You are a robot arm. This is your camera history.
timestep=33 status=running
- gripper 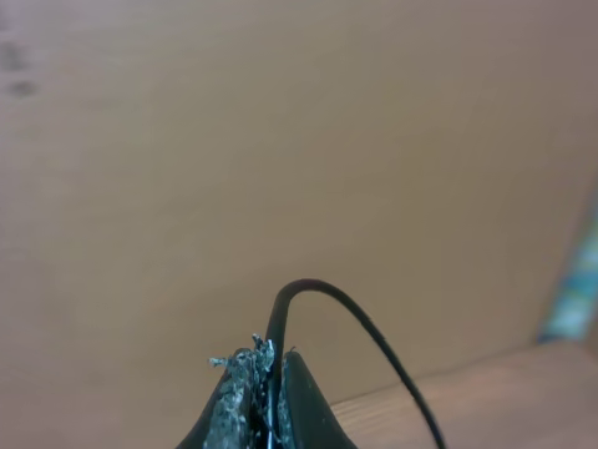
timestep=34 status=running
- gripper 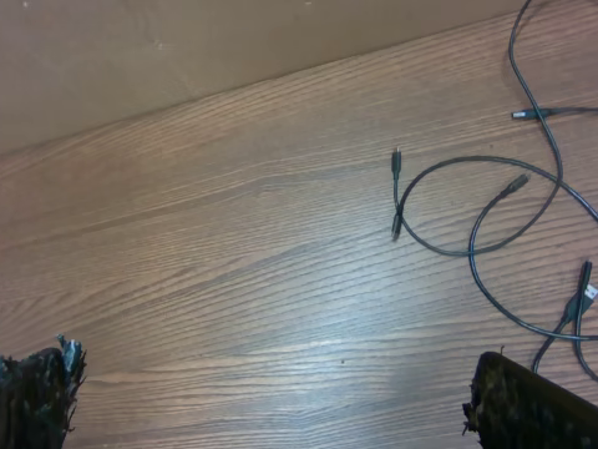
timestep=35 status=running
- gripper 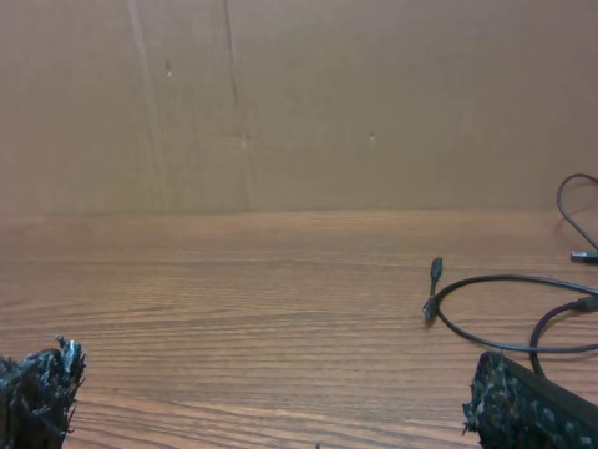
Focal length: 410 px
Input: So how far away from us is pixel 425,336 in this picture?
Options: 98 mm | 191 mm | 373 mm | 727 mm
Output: 373 mm
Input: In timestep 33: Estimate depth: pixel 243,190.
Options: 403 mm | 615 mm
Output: 403 mm
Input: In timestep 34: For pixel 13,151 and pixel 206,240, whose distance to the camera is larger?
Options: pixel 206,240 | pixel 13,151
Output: pixel 13,151
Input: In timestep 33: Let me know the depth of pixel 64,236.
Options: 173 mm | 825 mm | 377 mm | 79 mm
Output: 377 mm
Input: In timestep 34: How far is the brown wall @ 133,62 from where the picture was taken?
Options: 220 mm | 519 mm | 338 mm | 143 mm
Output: 519 mm
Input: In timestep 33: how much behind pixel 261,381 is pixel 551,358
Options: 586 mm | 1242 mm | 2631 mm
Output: 586 mm
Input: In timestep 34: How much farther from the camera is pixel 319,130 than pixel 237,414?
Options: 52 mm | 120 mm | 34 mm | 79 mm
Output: 79 mm
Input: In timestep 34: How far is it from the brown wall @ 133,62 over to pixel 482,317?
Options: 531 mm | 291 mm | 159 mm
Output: 531 mm
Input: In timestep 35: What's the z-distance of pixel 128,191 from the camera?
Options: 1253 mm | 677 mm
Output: 677 mm
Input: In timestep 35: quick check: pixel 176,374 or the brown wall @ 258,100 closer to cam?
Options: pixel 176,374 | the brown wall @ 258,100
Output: pixel 176,374
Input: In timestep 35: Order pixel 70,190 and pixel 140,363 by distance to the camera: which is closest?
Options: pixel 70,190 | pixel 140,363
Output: pixel 140,363
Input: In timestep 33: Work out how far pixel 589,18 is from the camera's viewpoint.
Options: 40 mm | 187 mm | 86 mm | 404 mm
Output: 404 mm
